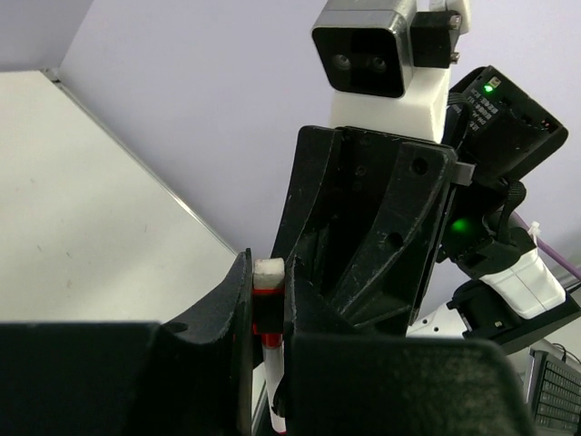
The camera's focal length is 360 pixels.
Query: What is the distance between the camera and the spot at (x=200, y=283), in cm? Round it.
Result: 66
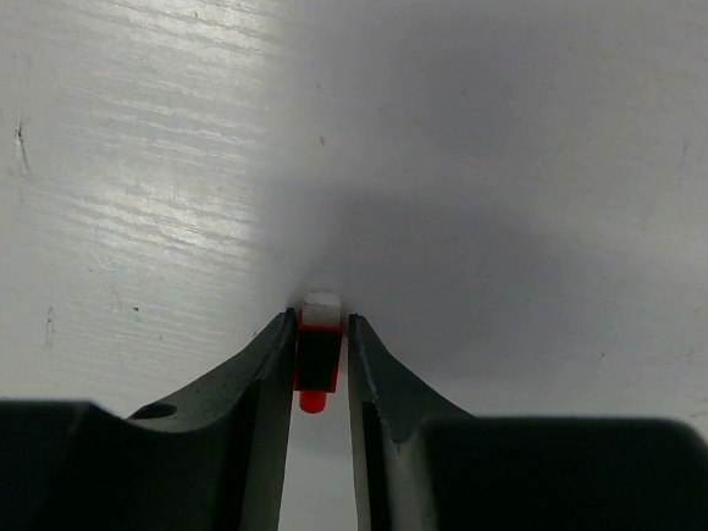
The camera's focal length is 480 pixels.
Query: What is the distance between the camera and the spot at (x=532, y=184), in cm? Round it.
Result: 14
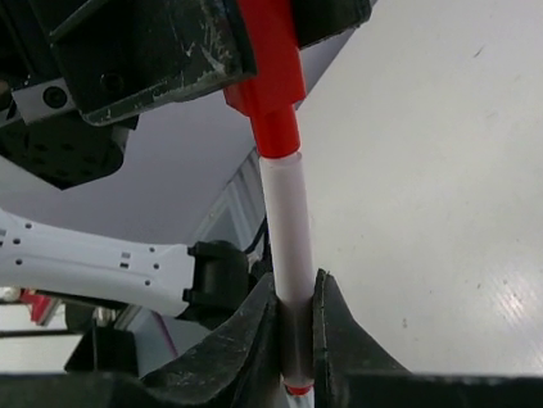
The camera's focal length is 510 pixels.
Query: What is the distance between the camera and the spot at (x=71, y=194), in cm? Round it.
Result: 79
